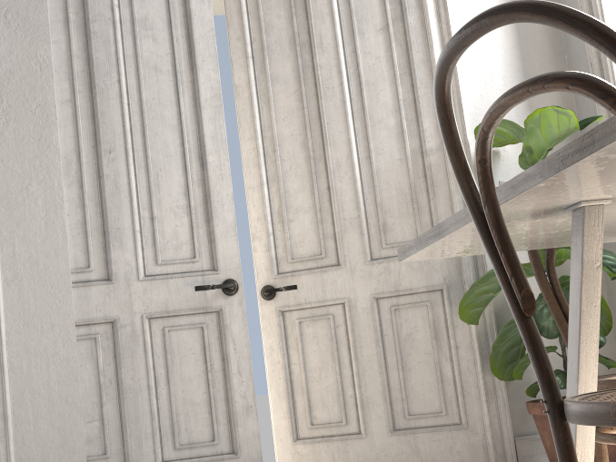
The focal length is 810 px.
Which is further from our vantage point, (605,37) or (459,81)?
(459,81)

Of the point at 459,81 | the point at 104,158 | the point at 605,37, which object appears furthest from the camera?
the point at 459,81

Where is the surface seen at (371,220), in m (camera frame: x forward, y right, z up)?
(4.13, 0.32, 0.05)

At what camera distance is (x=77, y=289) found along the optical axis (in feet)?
11.9

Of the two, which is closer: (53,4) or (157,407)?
(157,407)

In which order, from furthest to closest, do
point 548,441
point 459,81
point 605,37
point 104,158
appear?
1. point 459,81
2. point 104,158
3. point 548,441
4. point 605,37

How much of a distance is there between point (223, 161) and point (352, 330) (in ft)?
3.46

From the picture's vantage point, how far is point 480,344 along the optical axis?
153 inches

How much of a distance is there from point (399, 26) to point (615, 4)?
1.02m

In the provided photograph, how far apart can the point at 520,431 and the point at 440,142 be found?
1457 millimetres

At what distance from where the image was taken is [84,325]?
362 centimetres

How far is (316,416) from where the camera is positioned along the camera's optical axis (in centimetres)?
404

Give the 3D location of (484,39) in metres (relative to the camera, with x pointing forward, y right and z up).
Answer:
(4.24, 0.89, 0.97)

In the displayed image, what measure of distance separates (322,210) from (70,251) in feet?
4.27

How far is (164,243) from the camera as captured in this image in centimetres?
377

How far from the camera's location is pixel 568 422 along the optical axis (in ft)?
3.55

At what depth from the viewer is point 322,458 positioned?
398cm

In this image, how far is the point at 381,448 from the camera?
154 inches

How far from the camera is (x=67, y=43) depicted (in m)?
3.88

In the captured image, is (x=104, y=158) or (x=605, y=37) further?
(x=104, y=158)

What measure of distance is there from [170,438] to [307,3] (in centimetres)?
238

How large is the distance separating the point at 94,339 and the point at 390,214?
1583 mm

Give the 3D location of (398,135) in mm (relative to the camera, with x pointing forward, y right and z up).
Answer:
(4171, 456, 482)
